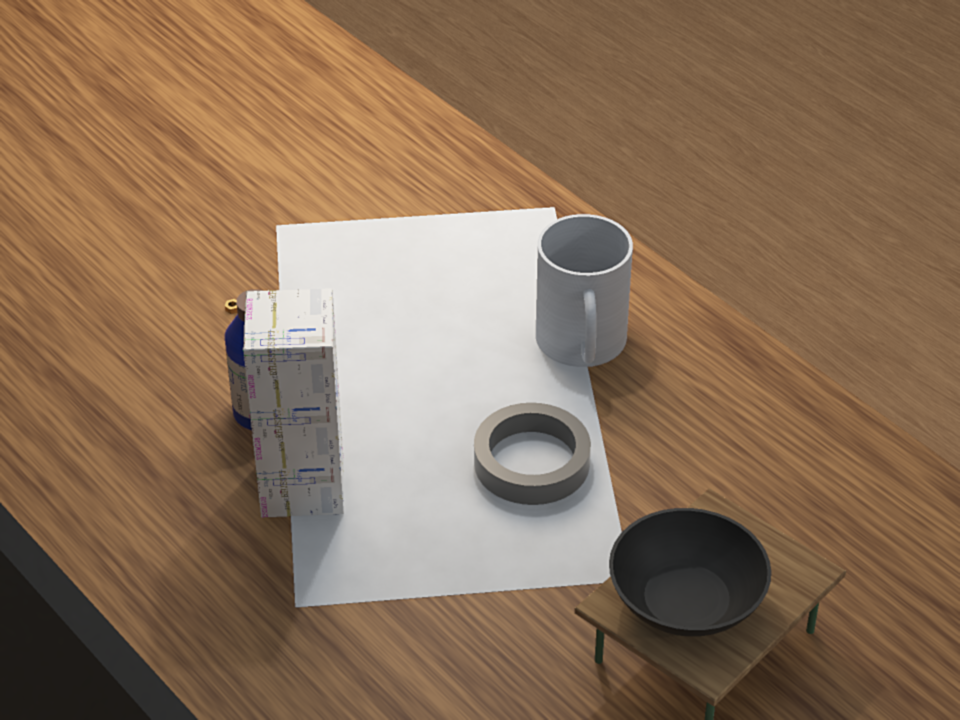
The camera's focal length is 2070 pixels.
- Say how far the mug at pixel (583, 301) is from the box at pixel (294, 401).
- 1.0 feet
- Say the depth of the bowl at pixel (689, 571).
- 5.4 feet
- which is deeper the surface at (42, 187) or the box at pixel (294, 401)
- the surface at (42, 187)
- For the surface at (612, 211) and the mug at pixel (583, 301), which is farther from the camera?
- the surface at (612, 211)
- what is distance of the surface at (322, 385) to the camera
- 5.5 feet
